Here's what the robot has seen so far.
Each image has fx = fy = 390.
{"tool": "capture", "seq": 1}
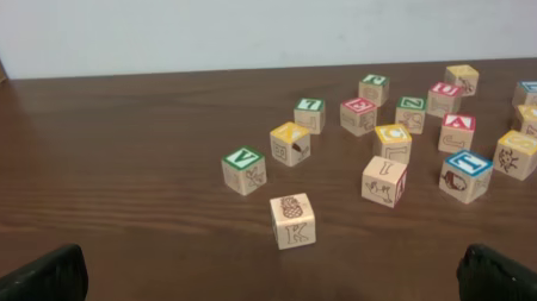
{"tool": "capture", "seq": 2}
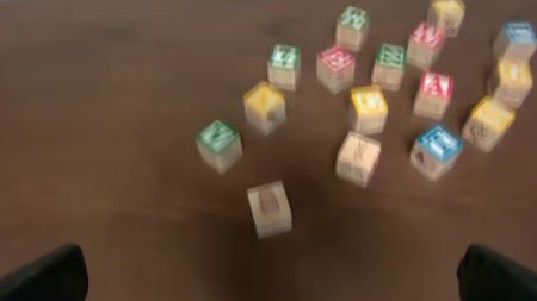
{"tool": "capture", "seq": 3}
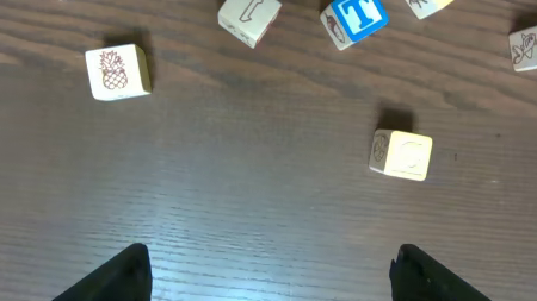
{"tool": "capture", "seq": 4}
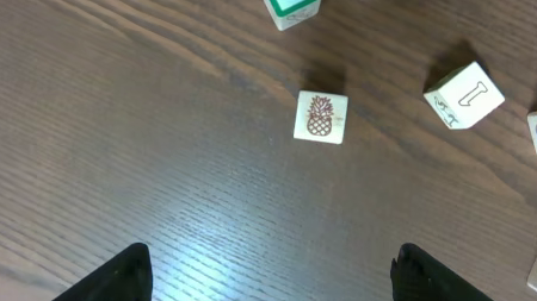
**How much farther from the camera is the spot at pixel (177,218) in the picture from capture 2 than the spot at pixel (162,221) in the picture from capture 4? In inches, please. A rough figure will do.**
3 inches

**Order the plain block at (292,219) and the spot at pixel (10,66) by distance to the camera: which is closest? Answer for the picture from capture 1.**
the plain block at (292,219)

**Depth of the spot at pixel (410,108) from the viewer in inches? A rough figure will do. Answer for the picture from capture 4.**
10 inches

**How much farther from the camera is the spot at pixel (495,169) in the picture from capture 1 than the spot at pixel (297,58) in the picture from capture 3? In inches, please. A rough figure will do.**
4 inches

